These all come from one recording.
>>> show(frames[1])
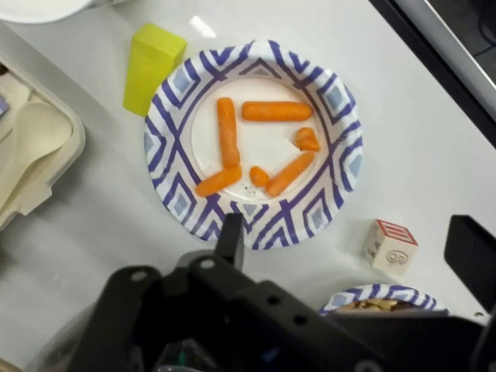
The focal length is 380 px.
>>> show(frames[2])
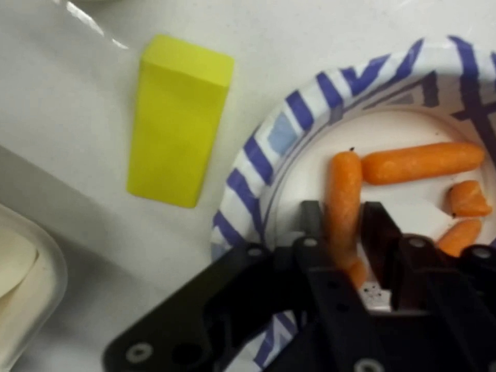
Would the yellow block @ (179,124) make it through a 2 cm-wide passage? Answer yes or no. no
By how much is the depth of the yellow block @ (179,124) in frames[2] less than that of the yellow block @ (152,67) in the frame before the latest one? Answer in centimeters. 12.0 cm
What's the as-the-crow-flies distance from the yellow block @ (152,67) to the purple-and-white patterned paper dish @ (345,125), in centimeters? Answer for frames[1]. 13.6 cm
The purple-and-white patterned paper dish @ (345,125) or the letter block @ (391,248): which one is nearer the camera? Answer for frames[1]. the purple-and-white patterned paper dish
